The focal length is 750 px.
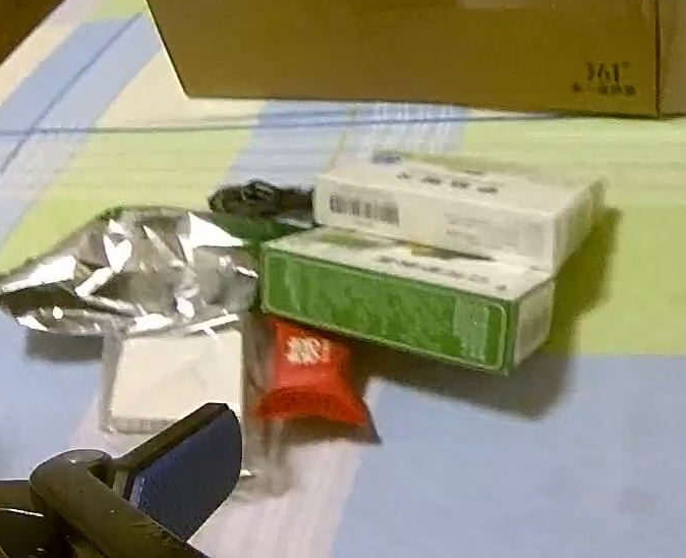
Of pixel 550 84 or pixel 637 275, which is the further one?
pixel 550 84

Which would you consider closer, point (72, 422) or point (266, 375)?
point (266, 375)

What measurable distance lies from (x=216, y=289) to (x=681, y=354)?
0.208 m

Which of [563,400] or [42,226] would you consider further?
[42,226]

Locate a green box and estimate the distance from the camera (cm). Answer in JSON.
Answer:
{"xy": [407, 303], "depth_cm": 29.2}

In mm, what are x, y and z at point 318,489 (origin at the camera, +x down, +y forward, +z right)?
(84, 298, -12)

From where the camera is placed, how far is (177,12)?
0.485 metres

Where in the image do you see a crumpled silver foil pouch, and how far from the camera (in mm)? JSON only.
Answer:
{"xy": [127, 273], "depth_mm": 375}

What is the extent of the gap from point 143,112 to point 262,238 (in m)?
0.251

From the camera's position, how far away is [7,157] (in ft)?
1.858

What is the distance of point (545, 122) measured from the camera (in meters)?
0.424

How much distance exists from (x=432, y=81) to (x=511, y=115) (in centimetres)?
5.2

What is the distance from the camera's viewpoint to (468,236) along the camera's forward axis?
12.68 inches

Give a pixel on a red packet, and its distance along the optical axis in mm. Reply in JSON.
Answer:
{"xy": [310, 375], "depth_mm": 311}

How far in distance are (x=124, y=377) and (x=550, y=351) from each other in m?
0.180

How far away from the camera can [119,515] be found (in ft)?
0.268

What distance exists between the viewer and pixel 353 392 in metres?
0.313

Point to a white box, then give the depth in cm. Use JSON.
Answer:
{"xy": [458, 212], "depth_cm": 32.2}

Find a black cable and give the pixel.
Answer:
[254, 202]

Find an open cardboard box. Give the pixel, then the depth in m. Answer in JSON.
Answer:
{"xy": [422, 13], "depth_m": 0.410}

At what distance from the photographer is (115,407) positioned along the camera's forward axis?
0.969 ft

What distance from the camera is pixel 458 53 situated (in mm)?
423

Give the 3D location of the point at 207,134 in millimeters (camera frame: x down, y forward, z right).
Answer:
(-96, 508, -94)
